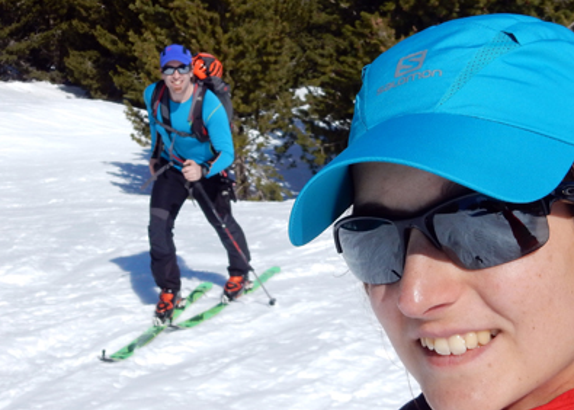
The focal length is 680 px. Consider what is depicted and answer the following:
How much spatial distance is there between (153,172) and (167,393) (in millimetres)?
1901

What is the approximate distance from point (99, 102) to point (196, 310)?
69.7ft

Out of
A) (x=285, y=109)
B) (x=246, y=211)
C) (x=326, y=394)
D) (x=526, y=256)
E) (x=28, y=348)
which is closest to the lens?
(x=526, y=256)

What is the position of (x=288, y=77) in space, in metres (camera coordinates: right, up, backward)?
(0.04, 2.83, -15.02)

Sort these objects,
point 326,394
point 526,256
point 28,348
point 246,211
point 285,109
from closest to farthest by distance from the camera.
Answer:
point 526,256 → point 326,394 → point 28,348 → point 246,211 → point 285,109

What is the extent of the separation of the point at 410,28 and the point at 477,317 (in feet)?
41.8

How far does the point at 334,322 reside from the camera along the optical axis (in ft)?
17.5

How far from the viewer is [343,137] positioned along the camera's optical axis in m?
14.4

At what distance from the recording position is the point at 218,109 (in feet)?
17.5

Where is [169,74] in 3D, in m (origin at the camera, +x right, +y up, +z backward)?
(-0.90, 1.00, -5.23)

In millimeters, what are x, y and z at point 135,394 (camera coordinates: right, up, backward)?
(-945, -1189, -4364)

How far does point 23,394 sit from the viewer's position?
452 centimetres

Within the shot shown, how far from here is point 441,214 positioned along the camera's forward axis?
1102 millimetres

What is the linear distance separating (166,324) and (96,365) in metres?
0.72

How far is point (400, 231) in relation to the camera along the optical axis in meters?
1.16

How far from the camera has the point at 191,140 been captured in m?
5.42

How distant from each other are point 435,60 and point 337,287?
206 inches

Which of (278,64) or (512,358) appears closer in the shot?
(512,358)

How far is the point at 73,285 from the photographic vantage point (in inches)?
265

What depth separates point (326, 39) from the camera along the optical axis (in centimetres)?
1416

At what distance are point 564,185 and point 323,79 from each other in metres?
12.6

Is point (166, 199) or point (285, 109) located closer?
point (166, 199)

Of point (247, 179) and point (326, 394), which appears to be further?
point (247, 179)
